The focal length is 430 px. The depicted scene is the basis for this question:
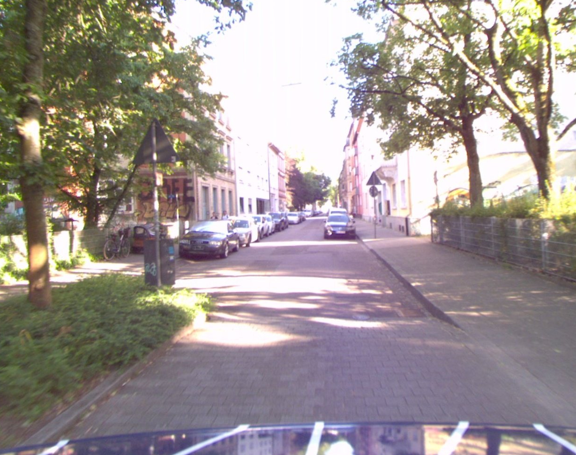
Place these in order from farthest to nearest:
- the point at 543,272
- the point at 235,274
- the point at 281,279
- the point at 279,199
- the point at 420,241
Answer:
the point at 279,199 > the point at 420,241 > the point at 235,274 > the point at 281,279 > the point at 543,272

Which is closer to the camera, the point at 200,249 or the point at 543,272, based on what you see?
the point at 543,272

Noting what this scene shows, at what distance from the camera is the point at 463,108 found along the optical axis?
13.7 m

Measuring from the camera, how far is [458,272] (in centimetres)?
1018

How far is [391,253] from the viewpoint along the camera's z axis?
15203 millimetres

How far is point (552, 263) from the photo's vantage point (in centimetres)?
809

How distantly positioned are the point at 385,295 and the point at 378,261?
5.52m

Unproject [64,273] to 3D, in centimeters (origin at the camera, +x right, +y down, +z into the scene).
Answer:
(-650, 132, 1324)

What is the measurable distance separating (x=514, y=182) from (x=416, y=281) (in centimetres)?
1385

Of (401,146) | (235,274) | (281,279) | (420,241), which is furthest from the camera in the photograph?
(420,241)

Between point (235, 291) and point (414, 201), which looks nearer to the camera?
point (235, 291)

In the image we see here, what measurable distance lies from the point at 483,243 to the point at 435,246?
5.01m

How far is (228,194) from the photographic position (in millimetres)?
33262

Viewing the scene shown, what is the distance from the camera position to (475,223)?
11.7 meters

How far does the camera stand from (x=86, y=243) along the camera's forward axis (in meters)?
16.3

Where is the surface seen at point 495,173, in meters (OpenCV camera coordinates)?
(10.28, -2.67, 20.15)

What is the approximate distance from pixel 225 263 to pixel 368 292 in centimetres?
749

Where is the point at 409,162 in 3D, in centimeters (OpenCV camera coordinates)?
(627, -330, 2109)

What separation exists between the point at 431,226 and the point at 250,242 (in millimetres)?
8863

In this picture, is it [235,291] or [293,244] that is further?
[293,244]

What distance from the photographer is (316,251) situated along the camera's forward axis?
58.9 feet

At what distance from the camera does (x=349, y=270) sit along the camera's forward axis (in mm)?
12503

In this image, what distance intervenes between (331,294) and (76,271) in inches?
341
